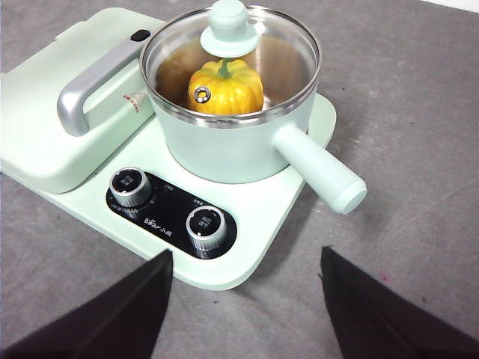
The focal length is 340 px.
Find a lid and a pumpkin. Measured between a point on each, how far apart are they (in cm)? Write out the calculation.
Lid: at (228, 44), depth ≈ 27.2 cm
Pumpkin: at (224, 88), depth ≈ 33.2 cm
Difference across the image ≈ 2.1 cm
Depth difference = 33.2 - 27.2 = 6.0 cm
Total distance = √(difference across the image² + depth difference²) = √(2.1² + 6.0²) = 6.4 cm
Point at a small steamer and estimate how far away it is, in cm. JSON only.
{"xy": [239, 146], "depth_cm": 27.9}
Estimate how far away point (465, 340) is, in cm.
6.8
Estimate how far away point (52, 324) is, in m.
0.076
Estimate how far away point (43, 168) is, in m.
0.305
